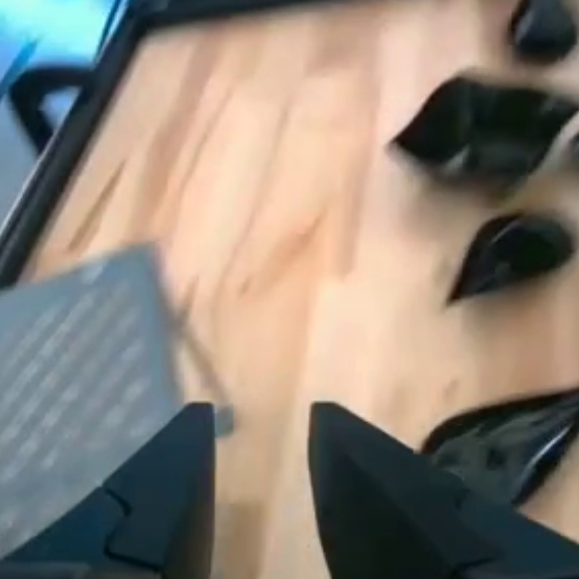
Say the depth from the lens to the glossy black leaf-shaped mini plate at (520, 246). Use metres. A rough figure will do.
0.36 metres

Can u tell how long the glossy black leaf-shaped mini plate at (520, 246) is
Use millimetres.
63 millimetres

